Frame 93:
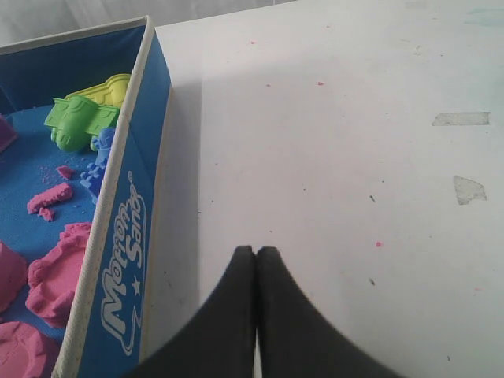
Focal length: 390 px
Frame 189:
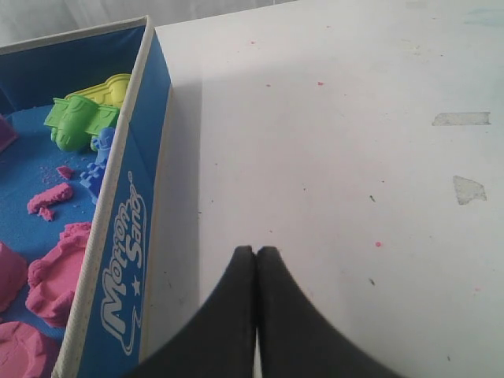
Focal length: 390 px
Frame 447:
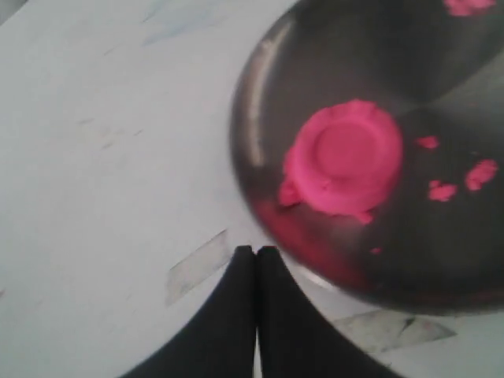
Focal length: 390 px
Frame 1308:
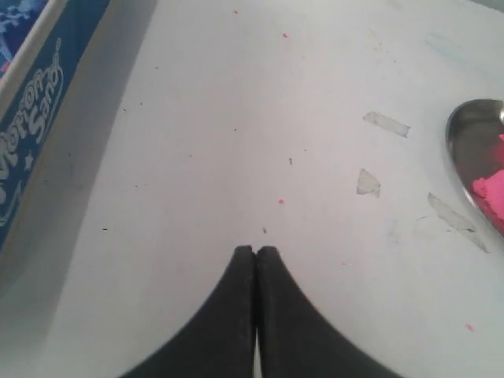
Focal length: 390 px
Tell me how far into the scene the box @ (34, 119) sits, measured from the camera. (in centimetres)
25.9 cm
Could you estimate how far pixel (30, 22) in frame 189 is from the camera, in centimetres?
74.2 cm
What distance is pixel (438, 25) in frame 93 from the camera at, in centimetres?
53.1 cm
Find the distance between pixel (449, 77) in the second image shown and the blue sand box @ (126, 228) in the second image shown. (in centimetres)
37.4 cm
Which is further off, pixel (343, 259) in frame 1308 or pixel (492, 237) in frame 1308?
Pixel (492, 237) in frame 1308
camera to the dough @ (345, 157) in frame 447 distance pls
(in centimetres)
22.6 cm
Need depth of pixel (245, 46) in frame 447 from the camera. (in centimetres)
33.7 cm
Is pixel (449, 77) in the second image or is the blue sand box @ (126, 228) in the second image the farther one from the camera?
Pixel (449, 77) in the second image
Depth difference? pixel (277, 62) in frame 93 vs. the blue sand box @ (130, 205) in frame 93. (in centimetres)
22.1 cm
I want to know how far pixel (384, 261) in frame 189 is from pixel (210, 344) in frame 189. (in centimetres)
23.2 cm
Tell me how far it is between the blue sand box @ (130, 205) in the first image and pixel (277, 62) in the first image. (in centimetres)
30.6 cm
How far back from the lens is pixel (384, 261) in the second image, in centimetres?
27.5 cm
